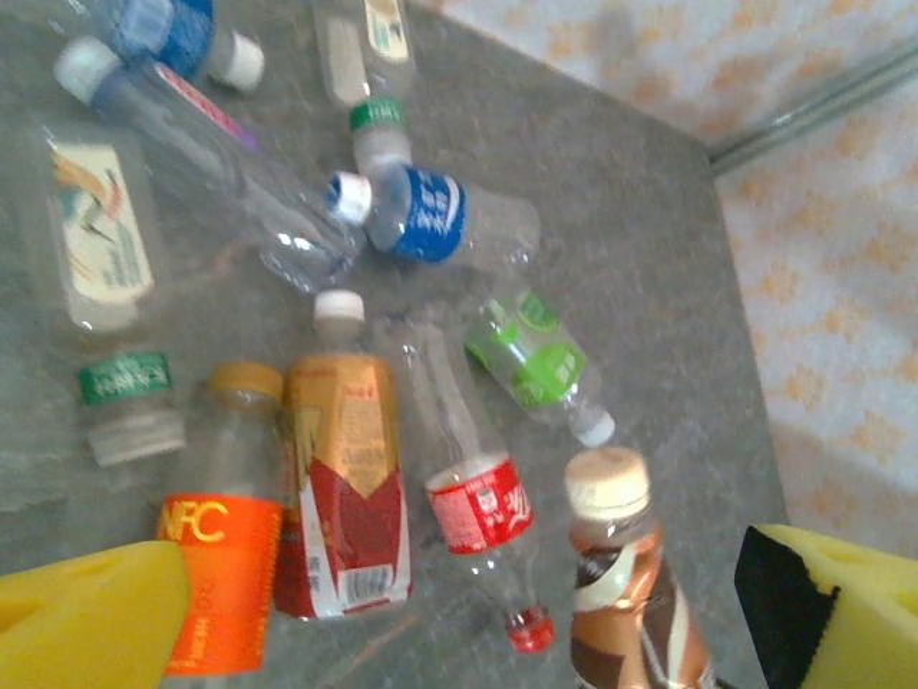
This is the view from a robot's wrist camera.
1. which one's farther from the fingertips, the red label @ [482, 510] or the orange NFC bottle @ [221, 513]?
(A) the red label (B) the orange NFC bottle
(A)
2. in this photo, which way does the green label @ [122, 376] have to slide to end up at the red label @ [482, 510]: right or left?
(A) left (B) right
(B)
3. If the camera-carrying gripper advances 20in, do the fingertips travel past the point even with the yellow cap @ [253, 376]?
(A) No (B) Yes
(B)
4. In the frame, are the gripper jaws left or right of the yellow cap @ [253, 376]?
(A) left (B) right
(B)
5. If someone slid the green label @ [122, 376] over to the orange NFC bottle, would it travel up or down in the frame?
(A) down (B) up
(A)
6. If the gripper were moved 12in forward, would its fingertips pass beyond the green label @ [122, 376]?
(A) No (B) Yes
(B)
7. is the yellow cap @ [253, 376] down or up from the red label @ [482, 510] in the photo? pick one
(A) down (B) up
(B)
